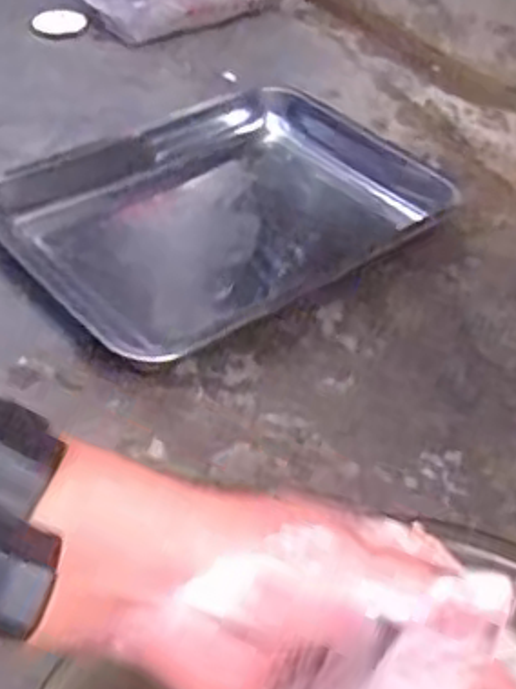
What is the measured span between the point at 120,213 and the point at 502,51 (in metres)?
0.55

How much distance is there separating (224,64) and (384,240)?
1.199 ft

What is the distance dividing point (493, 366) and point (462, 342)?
0.04 m

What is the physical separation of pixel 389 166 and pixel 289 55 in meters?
0.28

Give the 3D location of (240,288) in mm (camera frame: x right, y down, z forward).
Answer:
(-15, -50, 907)

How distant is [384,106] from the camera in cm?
111.8

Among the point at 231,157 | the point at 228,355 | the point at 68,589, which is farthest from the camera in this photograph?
the point at 231,157

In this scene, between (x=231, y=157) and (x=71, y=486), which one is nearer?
(x=71, y=486)

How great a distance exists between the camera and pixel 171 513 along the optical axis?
14.59 inches

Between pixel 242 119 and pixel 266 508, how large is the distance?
73.7 centimetres

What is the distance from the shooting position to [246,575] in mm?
366

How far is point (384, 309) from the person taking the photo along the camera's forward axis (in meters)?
0.90

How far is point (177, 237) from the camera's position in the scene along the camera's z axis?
3.128ft

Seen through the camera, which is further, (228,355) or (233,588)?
(228,355)

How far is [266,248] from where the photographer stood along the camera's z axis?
95.2cm

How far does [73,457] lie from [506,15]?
104.5 centimetres

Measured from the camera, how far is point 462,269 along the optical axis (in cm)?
94.3

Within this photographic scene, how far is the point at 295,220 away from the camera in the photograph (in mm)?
976

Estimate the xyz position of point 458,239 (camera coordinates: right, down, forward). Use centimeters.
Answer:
(19.4, -10.2, 98.5)

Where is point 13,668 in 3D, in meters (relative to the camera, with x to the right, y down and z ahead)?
(-0.141, 0.184, 0.618)

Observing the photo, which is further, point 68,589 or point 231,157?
point 231,157

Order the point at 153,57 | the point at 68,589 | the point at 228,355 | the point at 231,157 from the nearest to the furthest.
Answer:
1. the point at 68,589
2. the point at 228,355
3. the point at 231,157
4. the point at 153,57

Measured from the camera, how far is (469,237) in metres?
0.99
